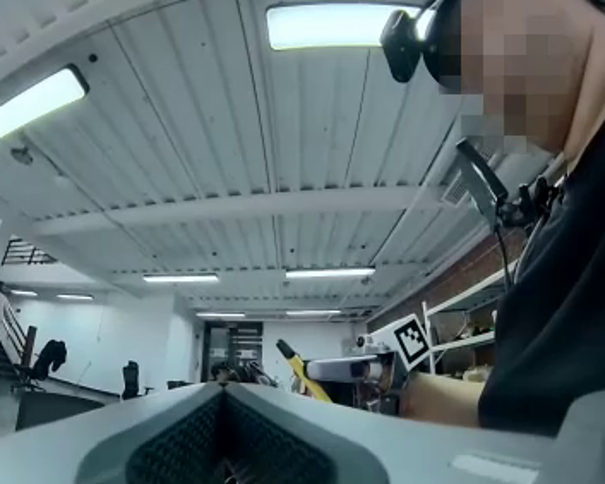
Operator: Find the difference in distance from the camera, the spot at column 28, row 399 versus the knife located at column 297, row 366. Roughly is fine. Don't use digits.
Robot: Thirty-four centimetres
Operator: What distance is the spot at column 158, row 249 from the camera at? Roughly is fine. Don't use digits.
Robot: Three hundred forty-six centimetres
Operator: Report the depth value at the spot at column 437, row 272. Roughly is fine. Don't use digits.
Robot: Three hundred eighty-nine centimetres
